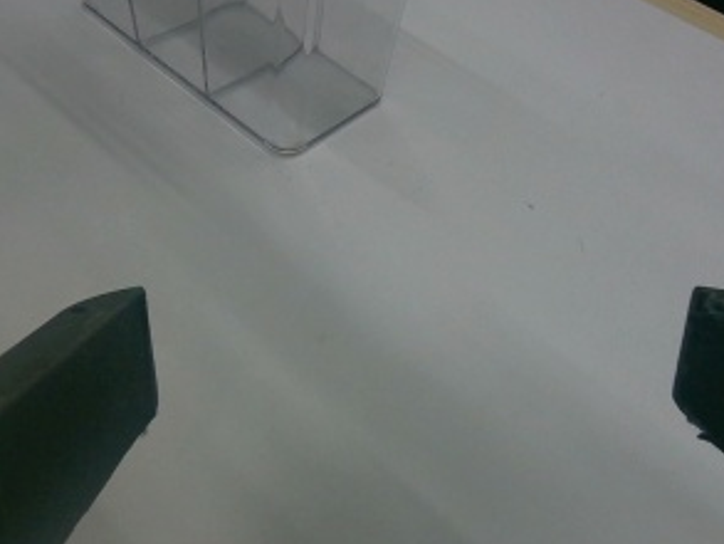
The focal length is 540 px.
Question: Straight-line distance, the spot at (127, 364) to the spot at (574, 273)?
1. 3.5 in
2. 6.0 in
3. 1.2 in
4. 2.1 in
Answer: 2

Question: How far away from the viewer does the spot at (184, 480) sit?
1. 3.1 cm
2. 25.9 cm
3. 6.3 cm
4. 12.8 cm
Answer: 4

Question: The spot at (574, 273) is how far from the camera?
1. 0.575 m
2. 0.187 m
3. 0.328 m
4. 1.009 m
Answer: 2

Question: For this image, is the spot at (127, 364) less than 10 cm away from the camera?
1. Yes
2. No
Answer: 1

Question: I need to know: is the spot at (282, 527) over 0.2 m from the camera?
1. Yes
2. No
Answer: 2

